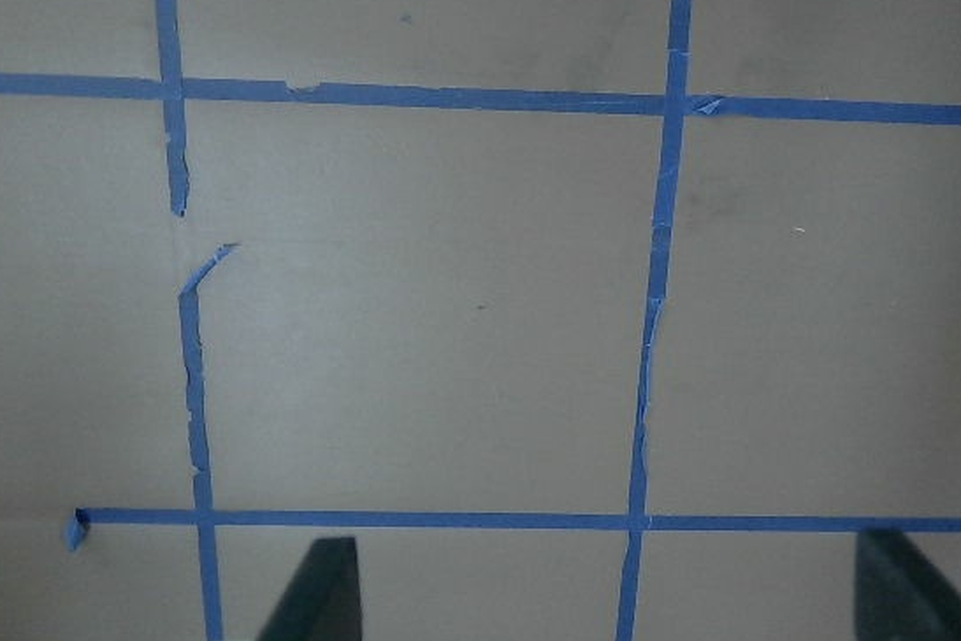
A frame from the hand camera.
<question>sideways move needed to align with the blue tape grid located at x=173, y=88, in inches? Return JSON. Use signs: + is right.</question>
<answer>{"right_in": -7.5}</answer>
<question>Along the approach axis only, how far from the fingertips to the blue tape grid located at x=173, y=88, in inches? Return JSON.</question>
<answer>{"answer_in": 9.6}</answer>
